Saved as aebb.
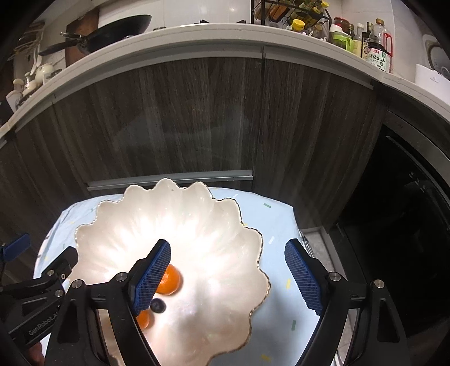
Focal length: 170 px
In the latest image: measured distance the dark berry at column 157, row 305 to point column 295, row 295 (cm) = 18.8
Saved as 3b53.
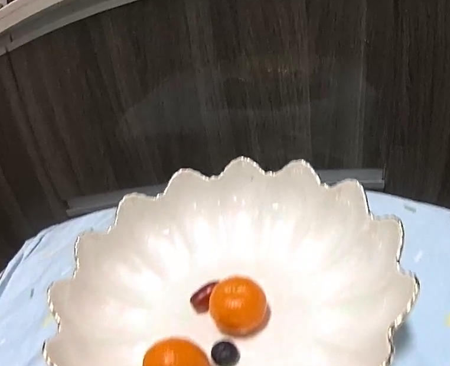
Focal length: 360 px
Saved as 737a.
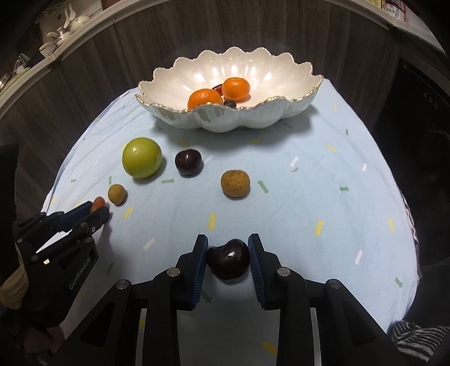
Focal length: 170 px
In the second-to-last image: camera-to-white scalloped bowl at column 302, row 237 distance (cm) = 33.6
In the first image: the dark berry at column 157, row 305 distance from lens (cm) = 18.0
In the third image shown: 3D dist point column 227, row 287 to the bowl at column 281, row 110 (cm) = 17.4
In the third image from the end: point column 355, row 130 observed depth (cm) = 41.3
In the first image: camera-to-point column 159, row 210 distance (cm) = 27.9
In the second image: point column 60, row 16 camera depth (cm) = 48.8
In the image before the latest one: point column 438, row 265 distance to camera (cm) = 28.5
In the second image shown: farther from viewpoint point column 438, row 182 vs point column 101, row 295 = point column 438, row 182
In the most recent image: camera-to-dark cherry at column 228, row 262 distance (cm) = 10.4
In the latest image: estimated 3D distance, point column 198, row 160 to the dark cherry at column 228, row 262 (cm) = 11.4
